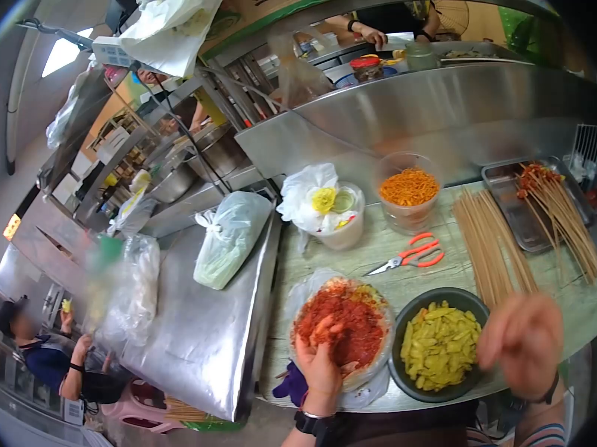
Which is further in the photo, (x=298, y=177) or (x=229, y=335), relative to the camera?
(x=298, y=177)

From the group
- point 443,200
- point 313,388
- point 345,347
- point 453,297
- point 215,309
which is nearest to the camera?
point 313,388

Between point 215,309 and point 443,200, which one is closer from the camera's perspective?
point 215,309

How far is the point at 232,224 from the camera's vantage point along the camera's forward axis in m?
0.529

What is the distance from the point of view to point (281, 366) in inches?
18.16

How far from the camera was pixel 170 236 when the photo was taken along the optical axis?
89.2cm

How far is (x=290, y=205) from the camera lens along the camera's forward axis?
0.535 metres

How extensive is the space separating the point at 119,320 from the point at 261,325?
18.27 inches

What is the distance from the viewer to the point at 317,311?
0.464 m

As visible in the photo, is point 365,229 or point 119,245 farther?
point 119,245

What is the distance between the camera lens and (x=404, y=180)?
50.6 cm

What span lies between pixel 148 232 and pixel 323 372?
946 millimetres

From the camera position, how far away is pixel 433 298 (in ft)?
1.187

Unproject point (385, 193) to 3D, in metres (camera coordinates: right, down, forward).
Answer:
(0.206, -0.074, 0.517)

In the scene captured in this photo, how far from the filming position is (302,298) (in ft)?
1.710

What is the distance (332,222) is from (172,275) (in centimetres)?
63.5

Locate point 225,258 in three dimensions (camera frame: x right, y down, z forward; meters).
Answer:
(-0.175, 0.084, 0.529)

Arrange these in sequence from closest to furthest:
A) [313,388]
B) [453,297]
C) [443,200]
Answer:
[313,388]
[453,297]
[443,200]

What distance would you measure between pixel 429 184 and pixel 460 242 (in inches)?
6.38

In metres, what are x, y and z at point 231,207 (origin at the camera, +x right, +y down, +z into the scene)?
(-0.164, -0.039, 0.550)

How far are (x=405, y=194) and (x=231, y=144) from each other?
0.482 m

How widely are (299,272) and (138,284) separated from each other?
0.532m

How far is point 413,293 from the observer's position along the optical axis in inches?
17.55
